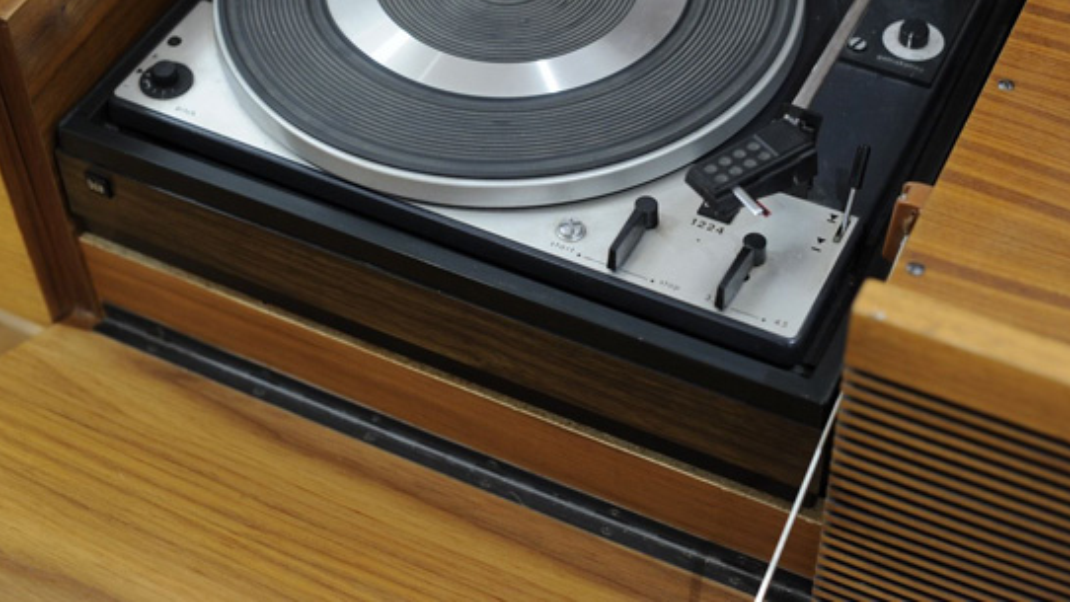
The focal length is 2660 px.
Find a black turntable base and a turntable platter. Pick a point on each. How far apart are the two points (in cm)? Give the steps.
Black turntable base: at (541, 119), depth ≈ 114.7 cm
Turntable platter: at (508, 6), depth ≈ 119.9 cm
Offset across the image ≈ 5.4 cm
Depth offset = 119.9 - 114.7 = 5.2 cm
Straight-line distance = sqrt(offset across the image^2 + depth offset^2) = sqrt(5.4^2 + 5.2^2) = 7.5 cm
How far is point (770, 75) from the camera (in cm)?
116.2
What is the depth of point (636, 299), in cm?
110.1
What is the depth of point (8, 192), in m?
1.201
